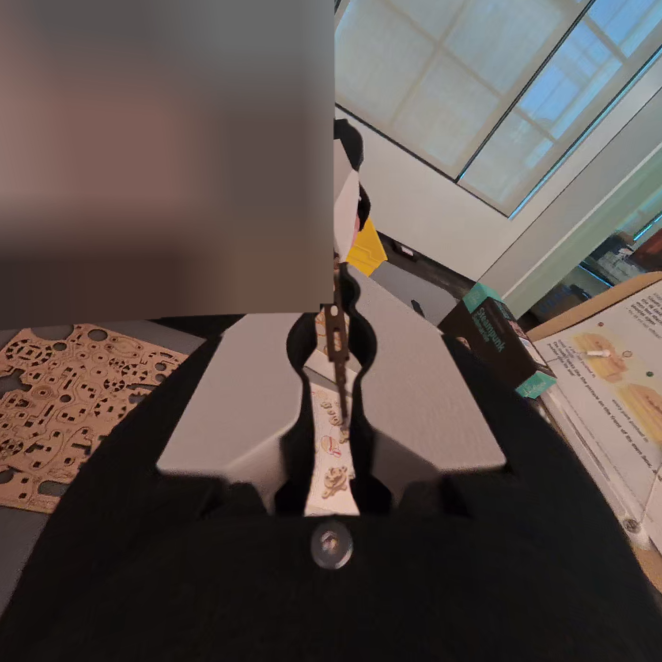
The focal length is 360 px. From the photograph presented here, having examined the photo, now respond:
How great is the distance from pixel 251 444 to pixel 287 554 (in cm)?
2.2

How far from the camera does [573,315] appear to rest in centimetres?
51.2

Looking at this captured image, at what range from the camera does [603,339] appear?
1.532 feet

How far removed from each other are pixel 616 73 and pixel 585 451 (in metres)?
3.644

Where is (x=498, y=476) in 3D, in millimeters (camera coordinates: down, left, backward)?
(25, -30, -65)

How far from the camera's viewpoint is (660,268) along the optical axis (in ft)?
10.579

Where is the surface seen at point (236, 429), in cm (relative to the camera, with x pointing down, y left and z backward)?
(1.9, 1.9, -7.3)

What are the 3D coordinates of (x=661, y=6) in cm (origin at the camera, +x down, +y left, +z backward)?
(-234.7, -238.7, -228.9)

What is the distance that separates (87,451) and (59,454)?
0.017 m

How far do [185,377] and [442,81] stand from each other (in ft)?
10.574

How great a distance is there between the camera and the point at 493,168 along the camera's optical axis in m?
3.000

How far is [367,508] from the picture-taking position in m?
0.376

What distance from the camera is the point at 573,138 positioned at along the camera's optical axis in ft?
9.444

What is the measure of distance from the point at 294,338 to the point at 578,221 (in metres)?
3.655

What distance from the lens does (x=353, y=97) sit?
99.65 inches

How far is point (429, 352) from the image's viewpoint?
0.090m

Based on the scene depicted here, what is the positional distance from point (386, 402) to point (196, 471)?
0.127 feet

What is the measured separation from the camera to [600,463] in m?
0.401
